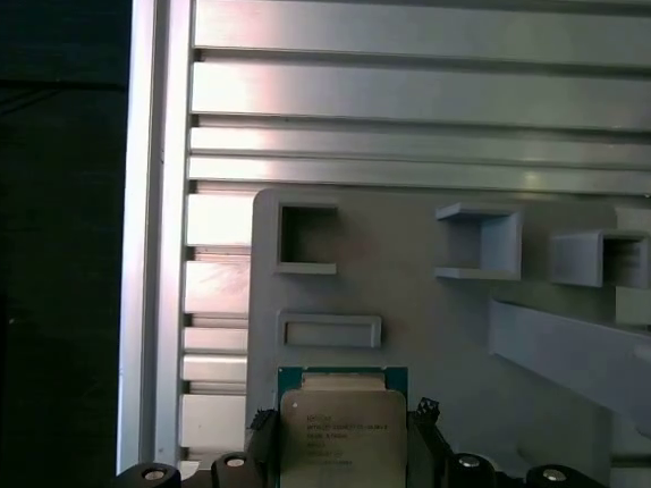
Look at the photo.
Camera-to-pixel column 269, row 74 range?

It's 0.27 metres away.

the camera and pixel column 324, row 425 less than 0.08 metres apart?

No.

What's the camera depth reading for pixel column 593, row 344?

Estimated at 0.17 metres.

What depth would a depth sensor at the camera report for pixel column 62, row 87?

1.03 metres or so.

How far off is pixel column 0, row 22 from whoever took this picture?

It's about 1.10 metres away.

Tell me the distance between pixel column 0, row 22 and pixel column 269, row 74.

Just about 1.23 metres.

